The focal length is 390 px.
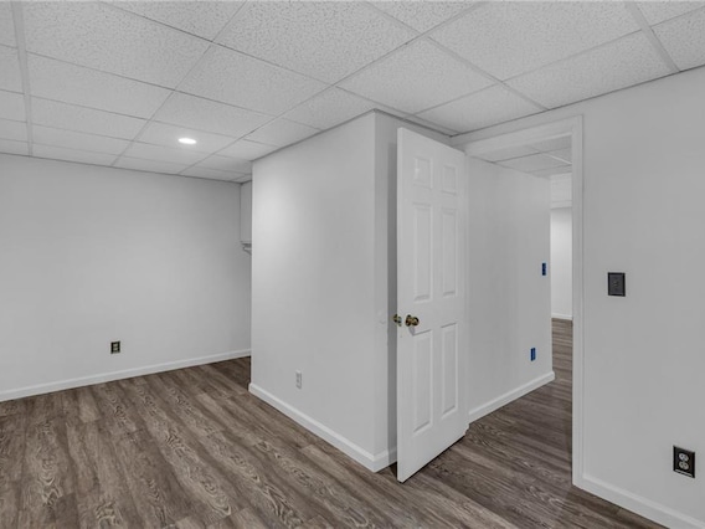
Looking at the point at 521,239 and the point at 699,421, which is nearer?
the point at 699,421

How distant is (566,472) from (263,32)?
300 centimetres

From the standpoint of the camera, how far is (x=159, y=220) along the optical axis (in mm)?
4705

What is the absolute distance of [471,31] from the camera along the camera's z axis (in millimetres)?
1609

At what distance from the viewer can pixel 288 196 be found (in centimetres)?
347

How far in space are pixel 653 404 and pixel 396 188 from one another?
188 cm

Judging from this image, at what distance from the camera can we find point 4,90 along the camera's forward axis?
7.52ft

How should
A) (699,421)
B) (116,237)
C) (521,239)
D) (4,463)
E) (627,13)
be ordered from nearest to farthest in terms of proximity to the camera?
1. (627,13)
2. (699,421)
3. (4,463)
4. (521,239)
5. (116,237)

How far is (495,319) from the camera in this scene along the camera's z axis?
3.46 meters

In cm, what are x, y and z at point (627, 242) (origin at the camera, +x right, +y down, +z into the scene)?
(151, -12, 212)

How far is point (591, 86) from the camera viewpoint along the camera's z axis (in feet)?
6.91

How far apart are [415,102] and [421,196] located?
0.57 metres

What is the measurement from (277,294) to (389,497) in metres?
1.96

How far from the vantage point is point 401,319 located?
240 cm

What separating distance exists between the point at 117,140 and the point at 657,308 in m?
3.99

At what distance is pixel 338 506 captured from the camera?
220 cm

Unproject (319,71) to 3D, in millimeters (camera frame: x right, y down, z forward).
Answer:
(-165, -978, 1996)

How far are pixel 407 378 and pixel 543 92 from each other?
1.85 meters

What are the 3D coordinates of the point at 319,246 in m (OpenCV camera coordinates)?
(-0.26, -0.14, 3.08)

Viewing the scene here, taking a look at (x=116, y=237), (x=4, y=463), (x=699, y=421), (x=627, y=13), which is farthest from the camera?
(x=116, y=237)

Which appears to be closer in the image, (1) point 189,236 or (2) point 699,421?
(2) point 699,421

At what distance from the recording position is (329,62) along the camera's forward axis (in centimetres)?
190
